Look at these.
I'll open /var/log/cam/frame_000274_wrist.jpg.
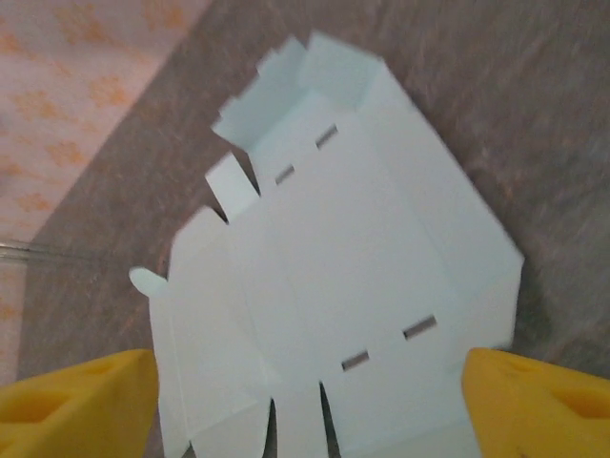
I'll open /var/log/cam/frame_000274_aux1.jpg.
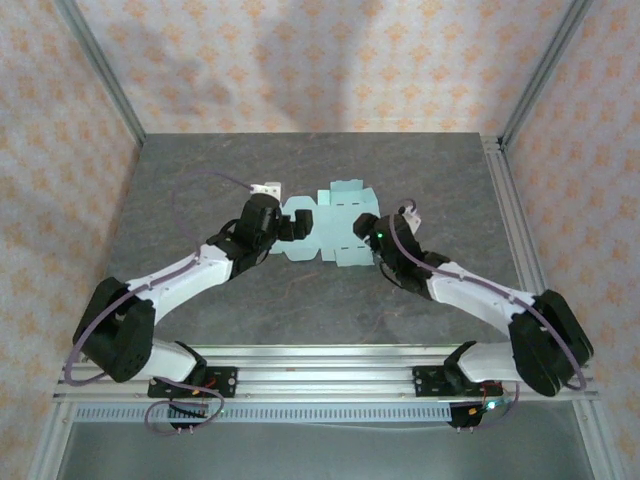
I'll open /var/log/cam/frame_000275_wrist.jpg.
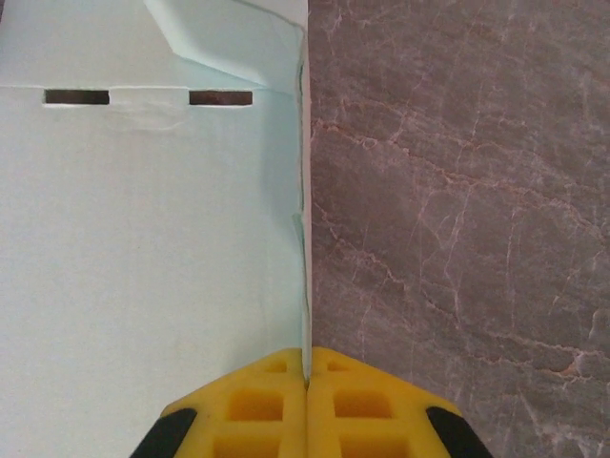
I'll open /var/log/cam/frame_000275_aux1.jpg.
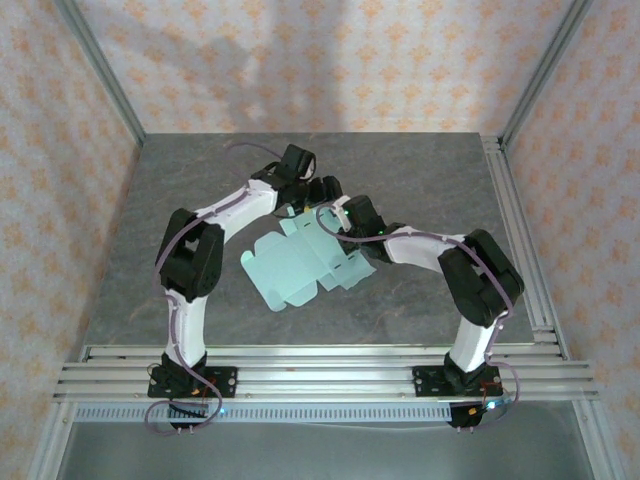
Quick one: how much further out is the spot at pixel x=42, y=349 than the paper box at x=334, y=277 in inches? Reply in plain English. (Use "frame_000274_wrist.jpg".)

About 12.5 inches.

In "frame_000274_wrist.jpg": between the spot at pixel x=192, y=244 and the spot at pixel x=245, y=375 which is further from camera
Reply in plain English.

I'd go with the spot at pixel x=192, y=244.

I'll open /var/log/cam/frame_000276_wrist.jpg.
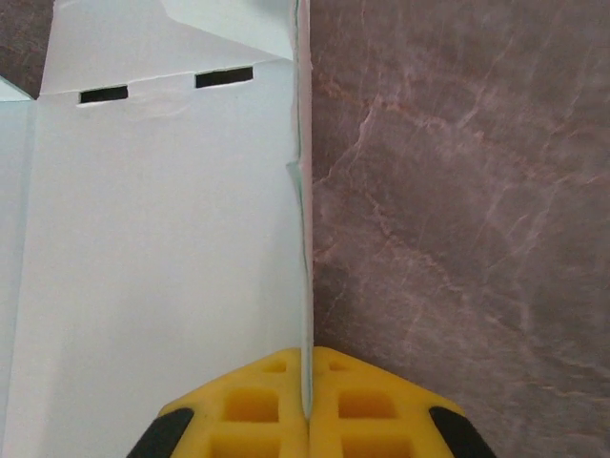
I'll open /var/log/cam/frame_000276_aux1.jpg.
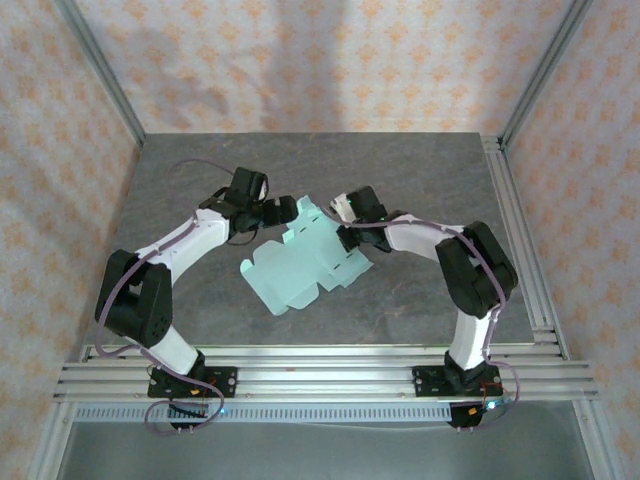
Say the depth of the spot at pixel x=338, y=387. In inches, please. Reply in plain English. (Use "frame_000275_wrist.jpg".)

Its depth is about 2.8 inches.

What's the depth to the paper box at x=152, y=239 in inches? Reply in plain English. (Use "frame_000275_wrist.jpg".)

4.9 inches.

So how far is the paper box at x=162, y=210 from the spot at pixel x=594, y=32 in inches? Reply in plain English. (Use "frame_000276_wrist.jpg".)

I'd say 6.8 inches.

